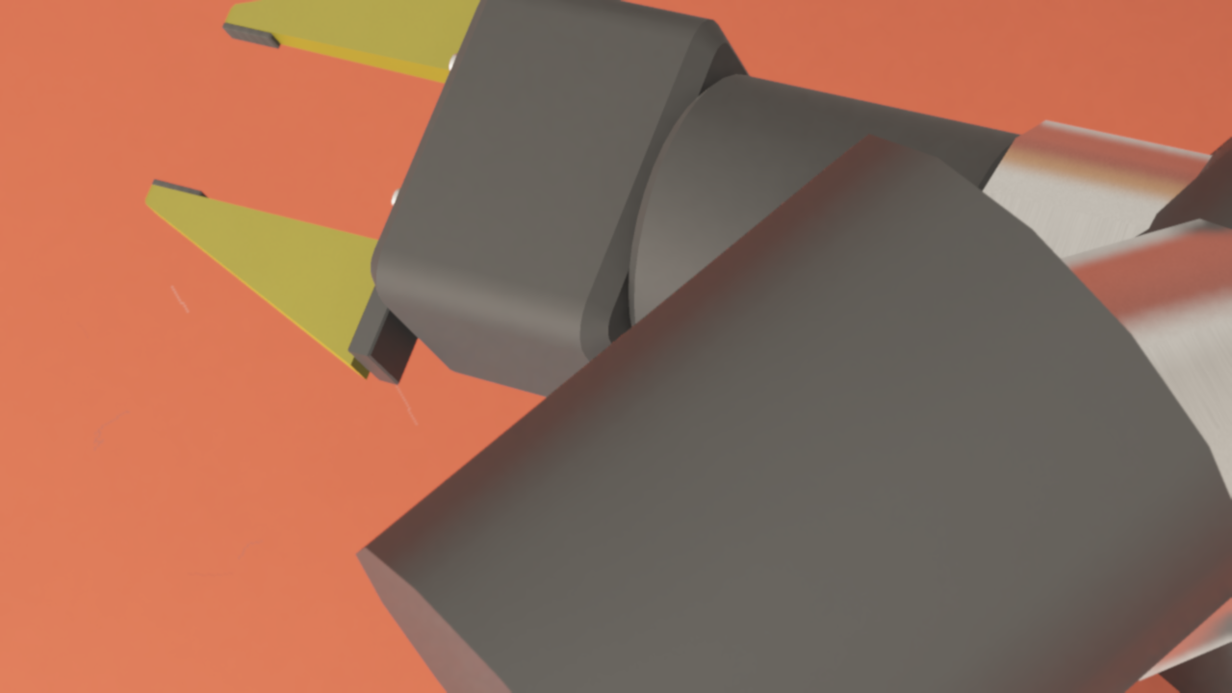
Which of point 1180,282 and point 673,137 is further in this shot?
point 673,137

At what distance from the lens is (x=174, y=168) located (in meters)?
0.89

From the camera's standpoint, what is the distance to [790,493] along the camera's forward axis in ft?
1.52

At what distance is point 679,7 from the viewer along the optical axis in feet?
2.96

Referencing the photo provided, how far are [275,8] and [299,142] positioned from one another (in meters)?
0.17

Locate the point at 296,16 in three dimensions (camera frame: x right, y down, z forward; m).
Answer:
(-0.076, -0.078, 0.718)

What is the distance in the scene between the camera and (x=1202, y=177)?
23.35 inches

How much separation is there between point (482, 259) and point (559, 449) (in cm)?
16.9

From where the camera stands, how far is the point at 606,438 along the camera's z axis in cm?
47.7

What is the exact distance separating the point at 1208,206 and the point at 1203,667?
9.4cm

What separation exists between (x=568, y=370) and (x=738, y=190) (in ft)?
0.20

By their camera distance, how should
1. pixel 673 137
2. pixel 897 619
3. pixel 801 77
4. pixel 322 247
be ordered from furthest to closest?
1. pixel 801 77
2. pixel 322 247
3. pixel 673 137
4. pixel 897 619

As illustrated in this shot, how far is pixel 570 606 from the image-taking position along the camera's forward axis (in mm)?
460

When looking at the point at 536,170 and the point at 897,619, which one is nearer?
the point at 897,619

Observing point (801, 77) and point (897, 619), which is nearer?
point (897, 619)

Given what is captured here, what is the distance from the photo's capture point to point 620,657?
45.7cm

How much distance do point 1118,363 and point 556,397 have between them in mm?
92

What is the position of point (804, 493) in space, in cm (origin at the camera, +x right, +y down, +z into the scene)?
(2.9, 2.3, 46.5)

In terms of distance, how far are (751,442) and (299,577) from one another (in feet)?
1.32

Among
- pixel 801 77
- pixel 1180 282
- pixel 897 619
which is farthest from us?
pixel 801 77

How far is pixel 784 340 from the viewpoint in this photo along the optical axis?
0.48 meters

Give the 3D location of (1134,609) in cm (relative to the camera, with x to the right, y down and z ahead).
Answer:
(8.3, 4.2, 48.4)

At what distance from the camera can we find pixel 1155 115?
2.932ft
